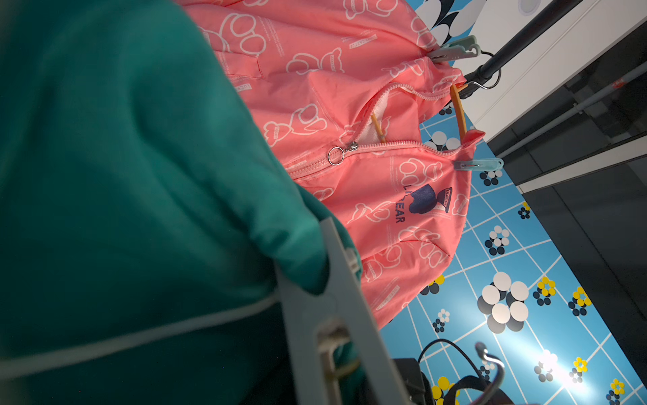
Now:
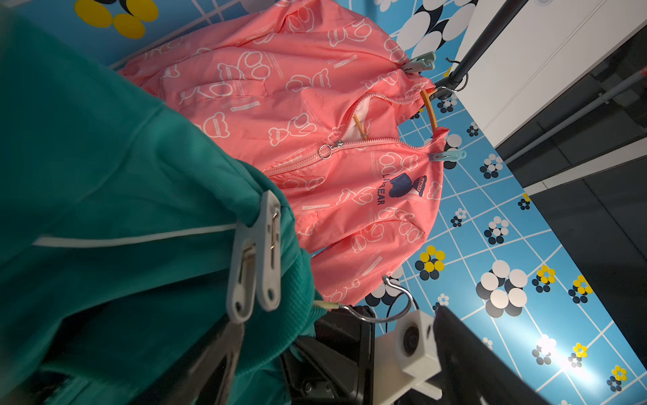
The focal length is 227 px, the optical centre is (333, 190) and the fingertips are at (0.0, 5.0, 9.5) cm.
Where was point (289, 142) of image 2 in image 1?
[290, 143]
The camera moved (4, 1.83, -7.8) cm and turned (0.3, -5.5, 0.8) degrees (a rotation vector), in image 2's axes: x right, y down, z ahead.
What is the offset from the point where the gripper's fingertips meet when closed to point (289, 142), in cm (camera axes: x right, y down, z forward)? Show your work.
In image 1: (290, 143)
Lens distortion: small
Corrected for the turn = (290, 143) rotated by (-0.3, 5.5, -0.8) degrees = (312, 145)
Shift in x = 312 − 289 = 23 px
Pixels from centre = 312 − 333 = -21 px
Depth = (focal length × move right − pixels from centre × move ahead) ÷ shift = (227 × 4 − (-21) × (-7.8)) ÷ 23 = (908 − 163.8) ÷ 23 = 744.2 ÷ 23 = 32.4 cm
Right of the camera ≈ -6.3 cm
Down from the camera ≈ -6.4 cm
From the fingertips = (right, down, depth) − fingertips = (-6.3, -6.4, 32.4) − (0.0, 5.0, 9.5) = (-6.3, -11.4, 22.9) cm
Between the fingers? no
